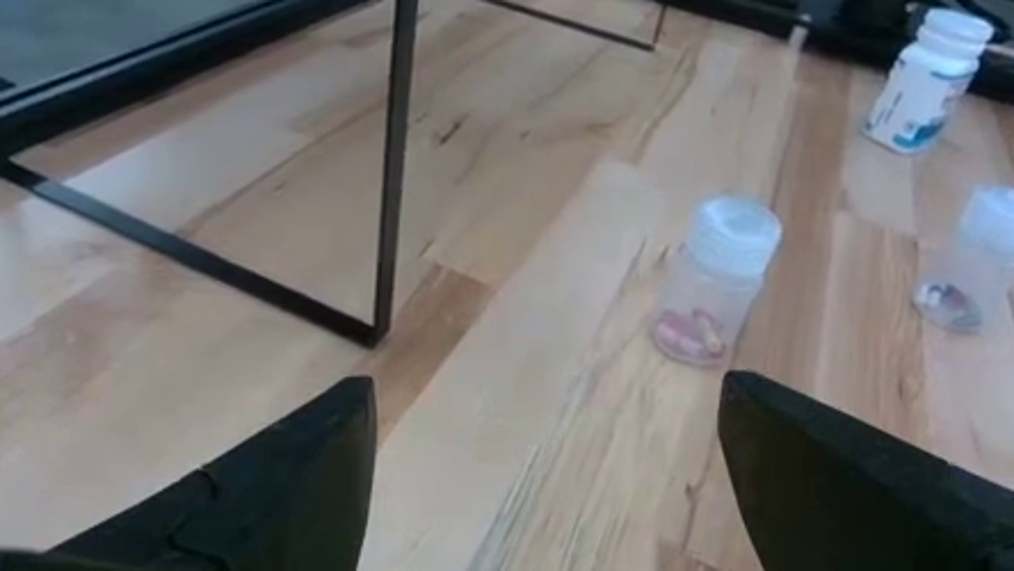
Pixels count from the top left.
> What is the longest measurement of the small translucent bottle seen at [718, 263]?
6.9 cm
> How far should the jaws open to grab the small translucent bottle seen at [718, 263]?
3.3 cm
